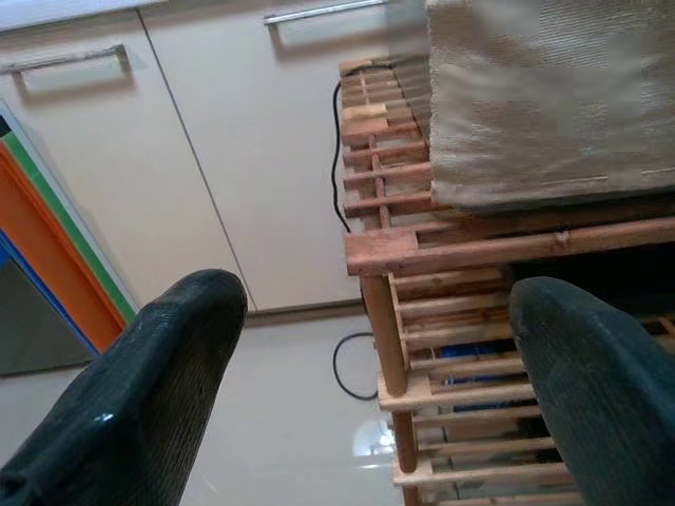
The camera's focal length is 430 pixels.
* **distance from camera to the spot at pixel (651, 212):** 279 millimetres
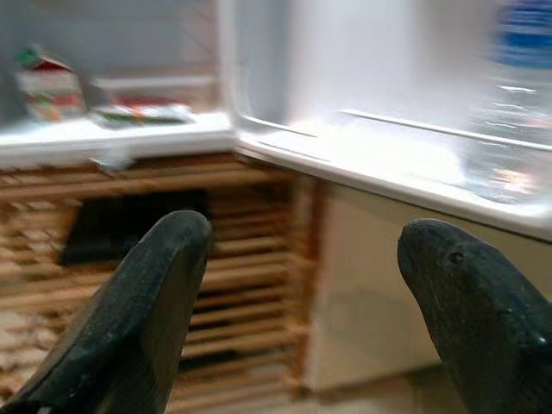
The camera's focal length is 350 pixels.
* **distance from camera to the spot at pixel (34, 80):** 504 millimetres
